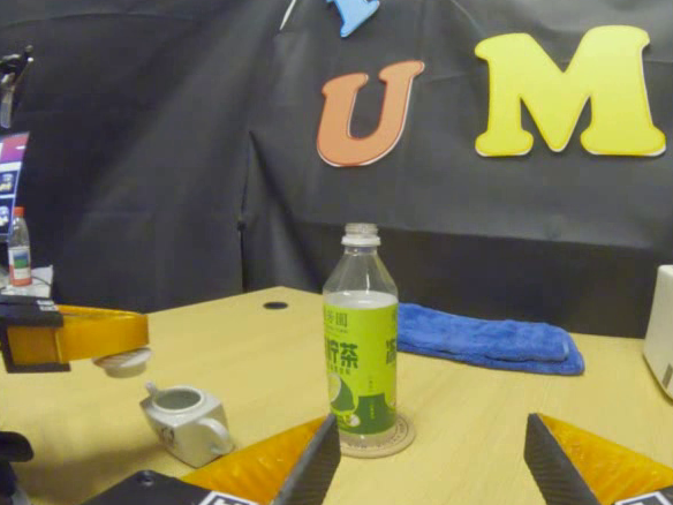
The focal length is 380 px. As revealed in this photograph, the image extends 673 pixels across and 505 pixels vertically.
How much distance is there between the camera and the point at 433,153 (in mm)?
743

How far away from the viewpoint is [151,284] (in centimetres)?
109.6

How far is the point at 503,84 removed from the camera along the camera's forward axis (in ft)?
2.019

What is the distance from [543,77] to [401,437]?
0.708m

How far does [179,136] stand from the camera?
1141 millimetres

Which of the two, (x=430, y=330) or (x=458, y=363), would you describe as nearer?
(x=458, y=363)

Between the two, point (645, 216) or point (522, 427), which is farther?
point (645, 216)

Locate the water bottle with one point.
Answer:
[361,343]

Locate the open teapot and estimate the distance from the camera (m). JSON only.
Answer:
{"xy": [184, 417], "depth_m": 0.244}

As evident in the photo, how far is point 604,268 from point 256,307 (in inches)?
28.69

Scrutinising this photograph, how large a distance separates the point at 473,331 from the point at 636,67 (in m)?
0.611

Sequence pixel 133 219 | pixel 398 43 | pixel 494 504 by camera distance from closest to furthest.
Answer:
pixel 494 504, pixel 398 43, pixel 133 219

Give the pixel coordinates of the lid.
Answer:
[123,363]

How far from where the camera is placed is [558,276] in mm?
548

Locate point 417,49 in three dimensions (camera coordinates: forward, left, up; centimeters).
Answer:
(79.1, -16.8, 58.6)

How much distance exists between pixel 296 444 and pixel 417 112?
81.8 centimetres

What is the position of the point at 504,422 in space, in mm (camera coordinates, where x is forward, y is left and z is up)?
(307, -158, -197)

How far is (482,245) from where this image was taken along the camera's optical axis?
65.4 centimetres

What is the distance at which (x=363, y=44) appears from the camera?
940 mm

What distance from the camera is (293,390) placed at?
0.422 meters
